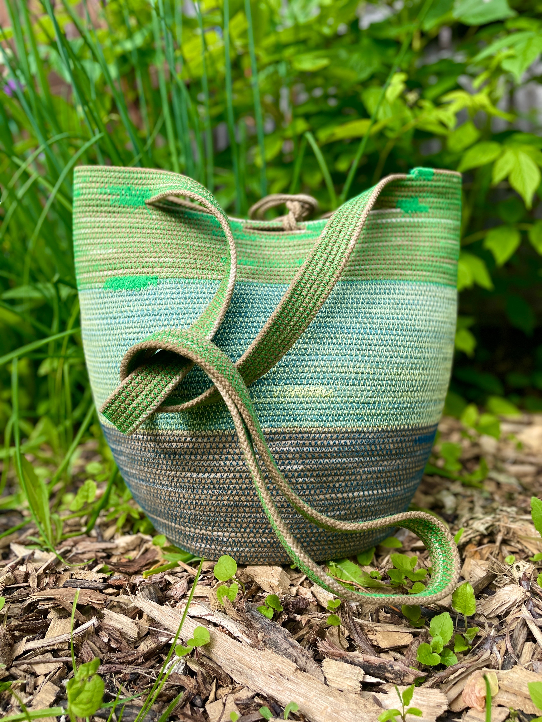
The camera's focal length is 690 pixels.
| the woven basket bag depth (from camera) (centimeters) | 47.2 |
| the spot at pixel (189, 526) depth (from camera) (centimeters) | 52.5 |
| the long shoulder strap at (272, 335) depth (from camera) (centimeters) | 46.6 |
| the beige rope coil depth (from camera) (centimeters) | 58.3 |
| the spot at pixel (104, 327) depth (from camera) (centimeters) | 51.9 |
